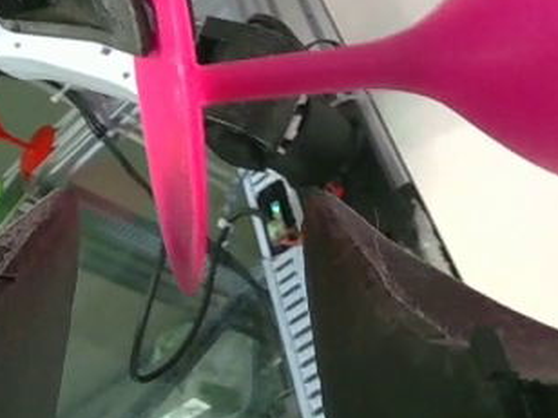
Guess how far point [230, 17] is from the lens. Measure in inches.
I'd estimate 27.8 in.
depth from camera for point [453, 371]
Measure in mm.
That's 67 mm.
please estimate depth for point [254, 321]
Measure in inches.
Roughly 20.9 in.
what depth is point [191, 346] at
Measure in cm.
Point [191, 346] sits about 56.2 cm away.
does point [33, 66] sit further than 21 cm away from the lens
Yes
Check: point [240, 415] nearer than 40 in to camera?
Yes
